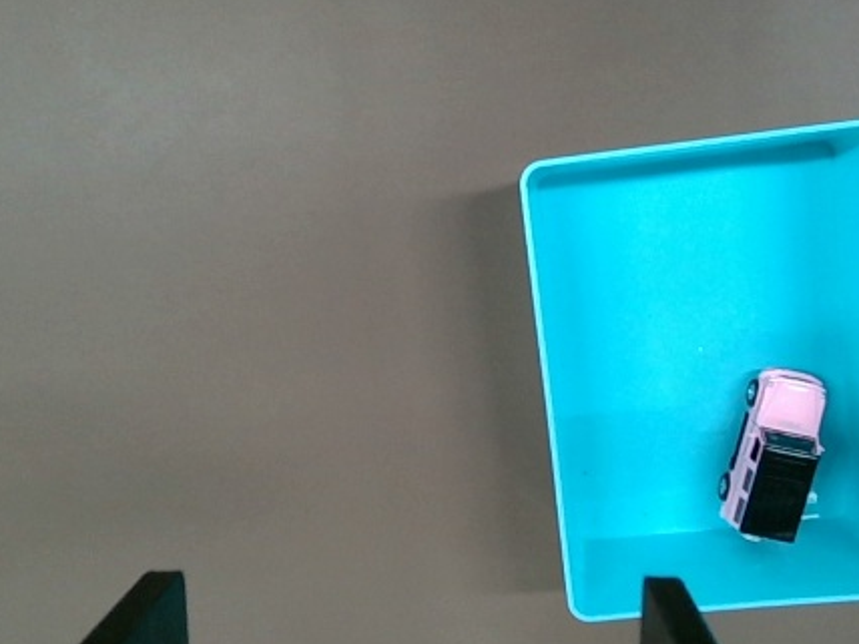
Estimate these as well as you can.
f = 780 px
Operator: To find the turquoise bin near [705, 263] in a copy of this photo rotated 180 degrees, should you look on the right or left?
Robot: left
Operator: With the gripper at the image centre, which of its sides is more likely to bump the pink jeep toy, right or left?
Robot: right
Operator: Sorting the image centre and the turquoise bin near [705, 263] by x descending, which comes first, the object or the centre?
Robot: the object
